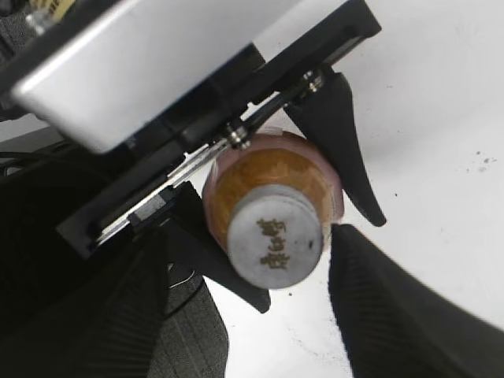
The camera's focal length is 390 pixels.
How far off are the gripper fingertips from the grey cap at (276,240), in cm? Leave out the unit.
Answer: 1.2
